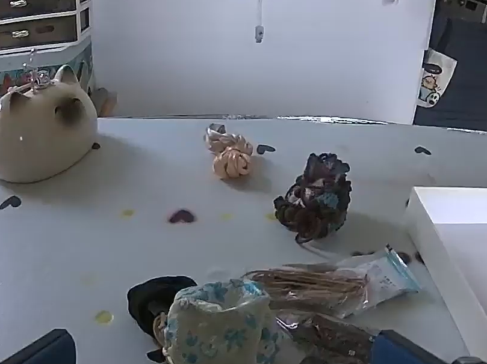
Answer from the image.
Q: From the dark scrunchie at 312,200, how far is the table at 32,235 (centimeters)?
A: 30.4
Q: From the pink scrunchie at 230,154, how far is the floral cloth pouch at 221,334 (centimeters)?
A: 29.2
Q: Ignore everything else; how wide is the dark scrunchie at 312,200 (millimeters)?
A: 94
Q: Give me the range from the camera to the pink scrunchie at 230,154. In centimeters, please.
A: 54.4
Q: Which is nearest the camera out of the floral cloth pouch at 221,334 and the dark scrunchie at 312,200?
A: floral cloth pouch
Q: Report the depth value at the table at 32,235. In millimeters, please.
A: 465
